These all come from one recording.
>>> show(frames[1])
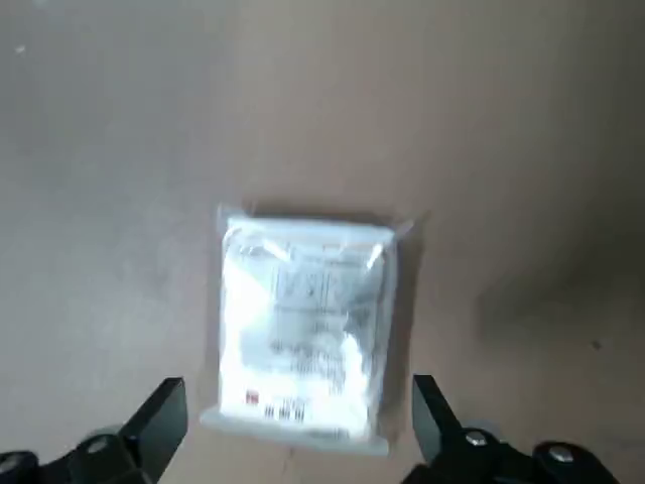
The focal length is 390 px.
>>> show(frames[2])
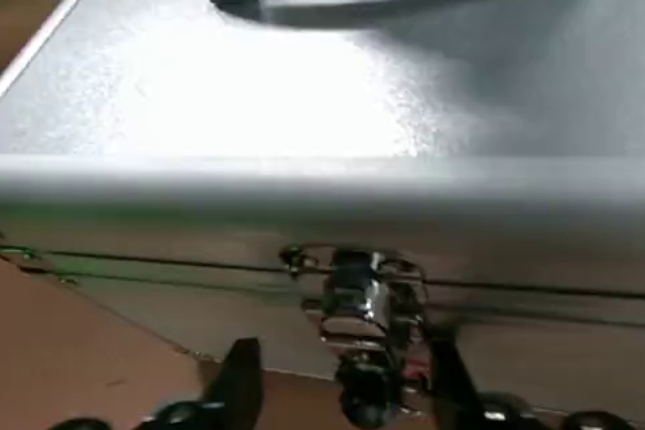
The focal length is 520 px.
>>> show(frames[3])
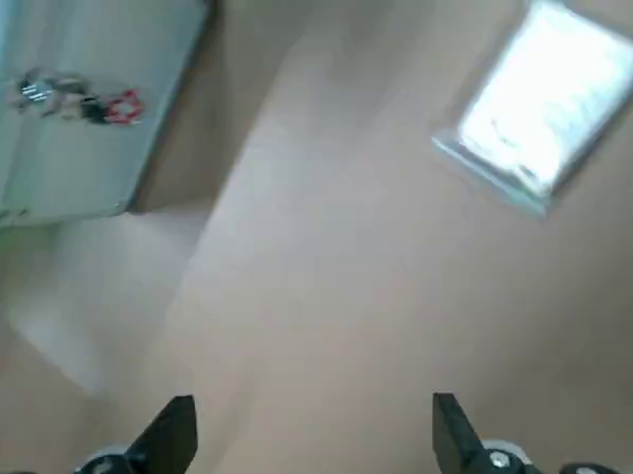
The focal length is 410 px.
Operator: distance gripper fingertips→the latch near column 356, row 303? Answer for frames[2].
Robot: 5.3 cm
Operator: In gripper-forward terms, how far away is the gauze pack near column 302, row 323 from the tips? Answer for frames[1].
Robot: 1.7 cm
